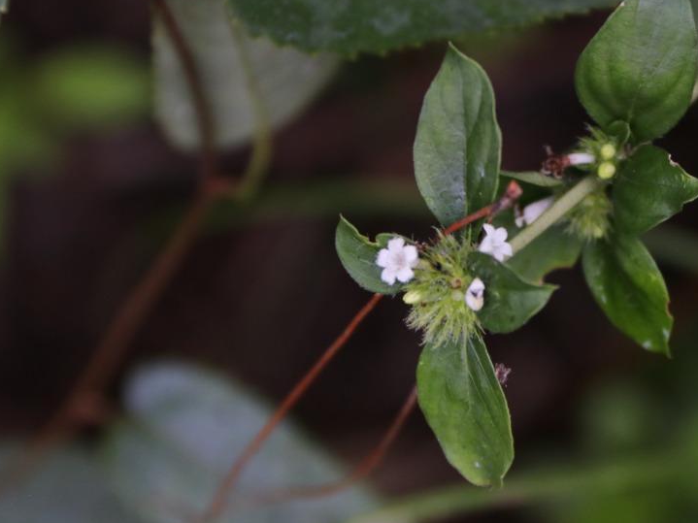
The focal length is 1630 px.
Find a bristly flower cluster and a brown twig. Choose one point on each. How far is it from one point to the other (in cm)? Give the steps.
Bristly flower cluster: pixel (443, 292), depth ≈ 23.6 cm
Brown twig: pixel (321, 365), depth ≈ 26.6 cm
Offset across the image ≈ 2.3 cm
Depth offset = 26.6 - 23.6 = 3.0 cm
Total distance = √(offset across the image² + depth offset²) = √(2.3² + 3.0²) = 3.8 cm
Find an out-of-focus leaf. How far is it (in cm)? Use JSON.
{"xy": [52, 518], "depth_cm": 38.8}
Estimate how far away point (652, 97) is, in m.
0.237
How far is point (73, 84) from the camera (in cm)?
46.7
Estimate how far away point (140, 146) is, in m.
0.494
